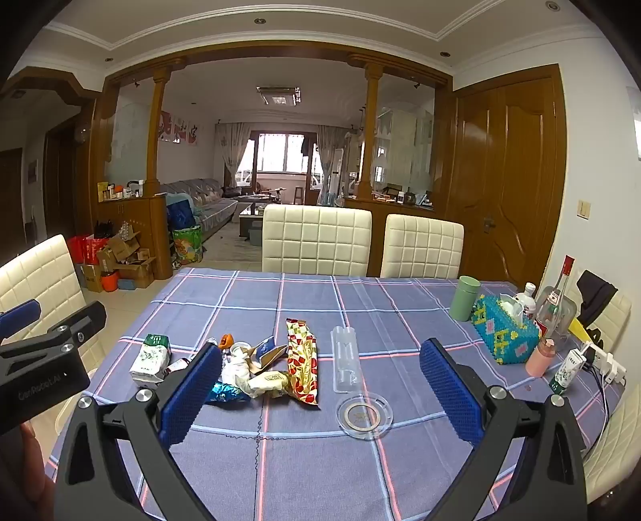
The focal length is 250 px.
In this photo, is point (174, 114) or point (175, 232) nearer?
point (175, 232)

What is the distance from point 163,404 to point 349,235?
2.842 ft

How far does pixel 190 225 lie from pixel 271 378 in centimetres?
285.7

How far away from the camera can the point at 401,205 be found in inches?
84.69

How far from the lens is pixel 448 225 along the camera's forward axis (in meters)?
0.95

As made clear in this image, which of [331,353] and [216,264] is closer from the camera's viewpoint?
[331,353]

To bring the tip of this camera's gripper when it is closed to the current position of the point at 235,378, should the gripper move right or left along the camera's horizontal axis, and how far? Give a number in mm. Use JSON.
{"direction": "left", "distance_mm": 126}

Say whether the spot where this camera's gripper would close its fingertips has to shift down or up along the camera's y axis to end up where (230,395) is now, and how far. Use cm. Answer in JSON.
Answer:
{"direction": "down", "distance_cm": 14.0}

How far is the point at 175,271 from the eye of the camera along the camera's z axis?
2.43m

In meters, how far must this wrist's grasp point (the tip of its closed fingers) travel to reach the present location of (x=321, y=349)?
0.36

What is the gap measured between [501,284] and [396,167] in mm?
2035

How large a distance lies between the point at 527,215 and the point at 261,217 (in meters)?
3.17

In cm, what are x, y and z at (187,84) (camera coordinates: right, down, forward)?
(-201.6, -285.2, 249.0)

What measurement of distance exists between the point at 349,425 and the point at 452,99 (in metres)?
2.68

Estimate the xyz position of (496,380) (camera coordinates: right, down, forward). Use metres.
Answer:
(0.367, 0.227, 0.381)

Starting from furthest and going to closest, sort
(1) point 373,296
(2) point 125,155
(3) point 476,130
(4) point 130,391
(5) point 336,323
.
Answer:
(2) point 125,155
(3) point 476,130
(1) point 373,296
(5) point 336,323
(4) point 130,391

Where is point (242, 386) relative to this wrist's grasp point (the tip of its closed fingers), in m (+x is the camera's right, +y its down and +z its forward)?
(-0.114, 0.128, 0.187)

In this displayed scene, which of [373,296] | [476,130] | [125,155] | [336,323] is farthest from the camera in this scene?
[125,155]

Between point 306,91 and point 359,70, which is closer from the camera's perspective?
point 359,70

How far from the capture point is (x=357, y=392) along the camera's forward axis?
0.37 meters

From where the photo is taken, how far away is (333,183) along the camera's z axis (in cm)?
544.8

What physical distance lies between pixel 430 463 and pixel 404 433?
67 millimetres

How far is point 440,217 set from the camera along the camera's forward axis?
2.17m

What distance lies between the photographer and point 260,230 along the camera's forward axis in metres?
3.42

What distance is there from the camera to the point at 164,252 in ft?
7.17

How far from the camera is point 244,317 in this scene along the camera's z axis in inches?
21.42

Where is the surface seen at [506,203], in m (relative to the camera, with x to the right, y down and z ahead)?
(1.285, -0.477, 1.289)
